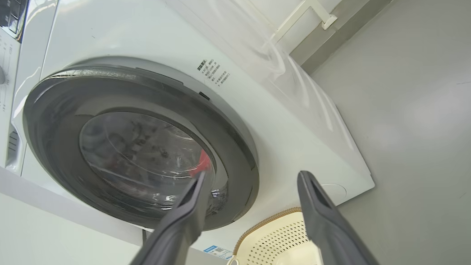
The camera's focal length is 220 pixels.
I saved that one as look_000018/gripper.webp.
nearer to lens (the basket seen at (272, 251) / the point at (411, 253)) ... point at (411, 253)
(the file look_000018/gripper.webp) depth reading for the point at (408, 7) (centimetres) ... 76.1
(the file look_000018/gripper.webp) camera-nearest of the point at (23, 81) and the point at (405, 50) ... point at (23, 81)
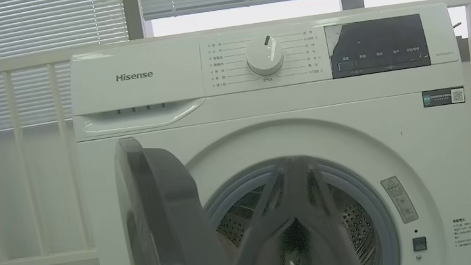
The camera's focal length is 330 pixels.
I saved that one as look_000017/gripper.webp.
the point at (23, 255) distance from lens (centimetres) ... 139.1
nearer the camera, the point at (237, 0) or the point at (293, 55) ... point at (293, 55)
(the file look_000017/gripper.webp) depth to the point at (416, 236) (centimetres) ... 50.3
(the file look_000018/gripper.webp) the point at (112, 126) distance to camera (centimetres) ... 48.8
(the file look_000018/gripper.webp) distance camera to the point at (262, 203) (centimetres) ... 57.0
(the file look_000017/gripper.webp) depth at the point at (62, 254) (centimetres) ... 136.5
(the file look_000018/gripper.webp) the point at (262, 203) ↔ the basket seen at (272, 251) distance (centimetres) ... 17.6
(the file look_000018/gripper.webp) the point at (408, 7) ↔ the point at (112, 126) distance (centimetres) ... 103.1
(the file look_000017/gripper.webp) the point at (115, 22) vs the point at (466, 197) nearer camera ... point at (466, 197)
